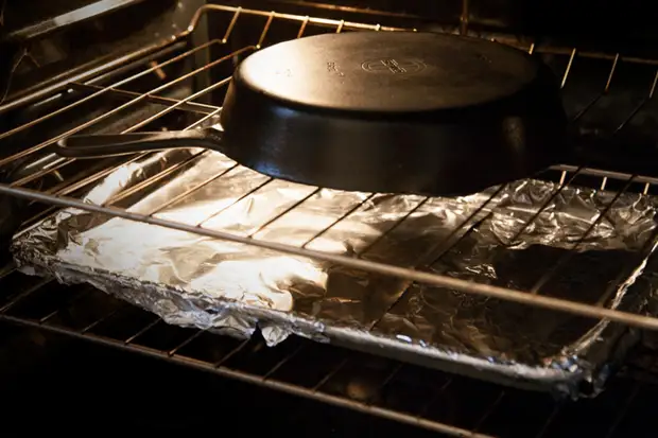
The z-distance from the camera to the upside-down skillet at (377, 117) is 102.9 centimetres.
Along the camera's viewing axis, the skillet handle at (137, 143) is 108.0 centimetres out.
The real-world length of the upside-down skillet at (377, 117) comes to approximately 38.5 centimetres.
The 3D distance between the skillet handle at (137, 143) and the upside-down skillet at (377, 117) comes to 19.1 centimetres.
